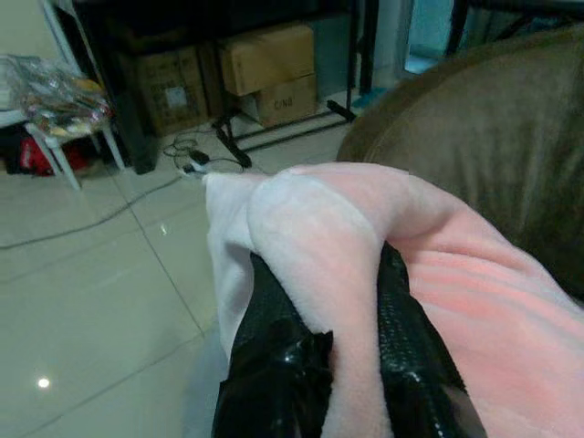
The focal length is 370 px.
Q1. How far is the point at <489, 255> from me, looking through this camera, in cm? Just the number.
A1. 11.7

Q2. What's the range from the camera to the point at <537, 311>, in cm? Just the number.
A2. 9.9

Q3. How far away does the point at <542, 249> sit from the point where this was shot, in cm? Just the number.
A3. 57.2

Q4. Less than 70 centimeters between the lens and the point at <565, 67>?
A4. yep

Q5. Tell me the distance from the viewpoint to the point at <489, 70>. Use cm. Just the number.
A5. 53.9

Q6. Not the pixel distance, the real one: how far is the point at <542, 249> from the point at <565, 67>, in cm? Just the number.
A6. 26.6

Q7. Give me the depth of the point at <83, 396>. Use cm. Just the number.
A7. 87.9

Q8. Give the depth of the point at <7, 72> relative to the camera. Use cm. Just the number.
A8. 151.0

